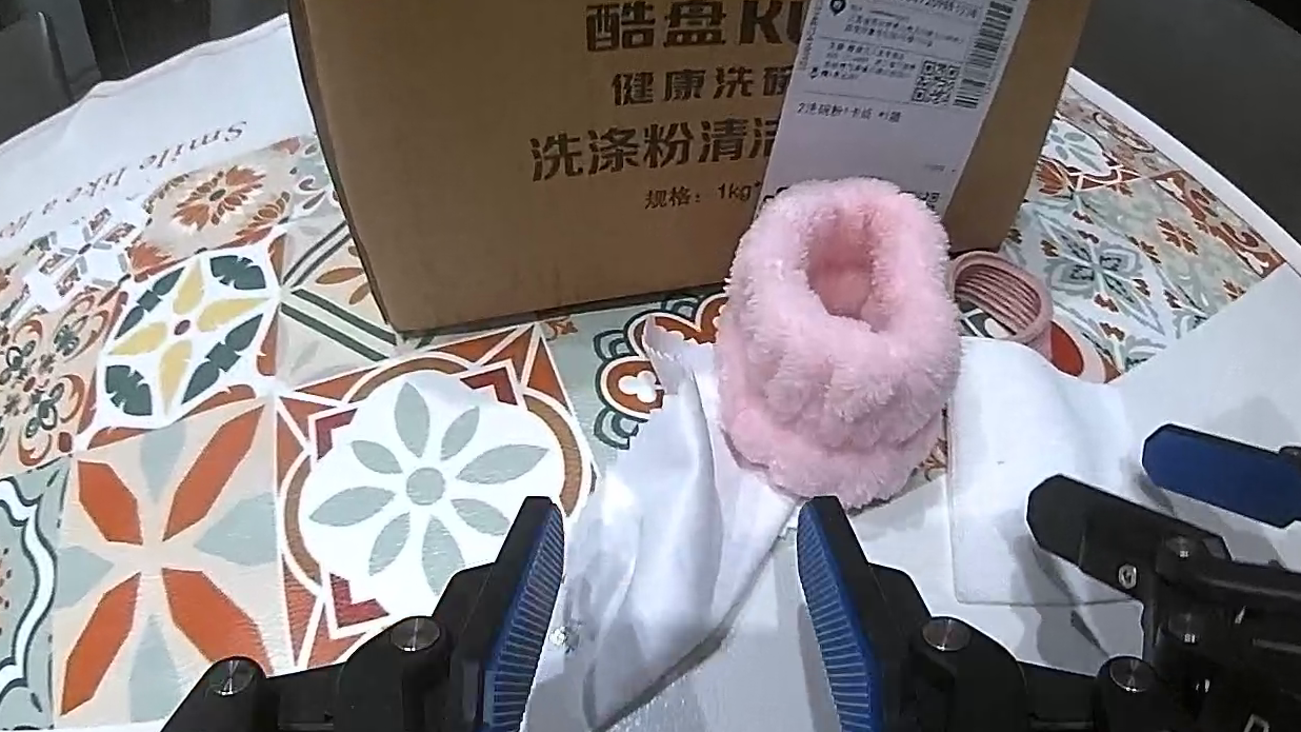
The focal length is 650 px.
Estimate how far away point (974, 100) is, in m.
0.177
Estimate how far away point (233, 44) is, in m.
0.420
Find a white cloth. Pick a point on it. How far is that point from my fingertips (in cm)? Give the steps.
Where the fingertips would meet: at (678, 517), depth ≈ 13.1 cm
White cloth: at (678, 528), depth ≈ 13.0 cm
Forward = object depth - fingertip depth = 13.0 - 13.1 = -0.1 cm
Right of the fingertips ≈ 0.0 cm
Down from the fingertips ≈ 0.2 cm
Straight-line distance = √(forward² + right² + down²) = √((-0.1)² + 0.0² + 0.2²) = 0.2 cm
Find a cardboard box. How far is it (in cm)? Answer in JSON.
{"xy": [549, 0], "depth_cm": 12.8}
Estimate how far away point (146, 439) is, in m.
0.157
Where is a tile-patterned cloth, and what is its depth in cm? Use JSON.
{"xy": [152, 448], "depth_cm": 15.5}
